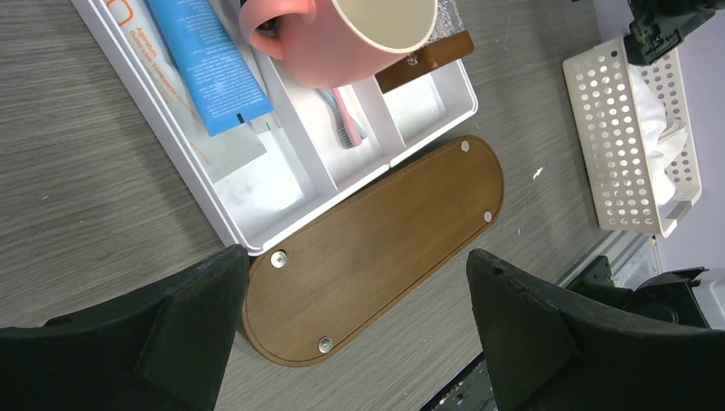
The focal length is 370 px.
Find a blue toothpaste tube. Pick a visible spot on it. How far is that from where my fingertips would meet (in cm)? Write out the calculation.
Where the fingertips would meet: pixel (356, 252), depth ≈ 14.9 cm
Blue toothpaste tube: pixel (230, 98), depth ≈ 22.8 cm
Ahead = object depth − fingertip depth = 22.8 − 14.9 = 7.9 cm
Right of the fingertips ≈ -7.9 cm
Down from the fingertips ≈ -8.5 cm
Distance = √(ahead² + right² + down²) = √(7.9² + (-7.9)² + (-8.5)²) = 14.0 cm
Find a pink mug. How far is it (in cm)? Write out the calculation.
Location: (340, 38)
Opposite edges: (250, 44), (423, 44)
Size in the image = 423 − 250 = 173 px
Actual size ≈ 10.5 cm
Distance = focal length × actual size ÷ size in the image = 370 × 10.5 ÷ 173 = 22.5 cm
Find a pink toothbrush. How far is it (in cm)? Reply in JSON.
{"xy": [350, 140], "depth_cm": 31.1}
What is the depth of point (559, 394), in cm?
7.8
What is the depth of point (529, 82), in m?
0.493
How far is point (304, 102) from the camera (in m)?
0.302
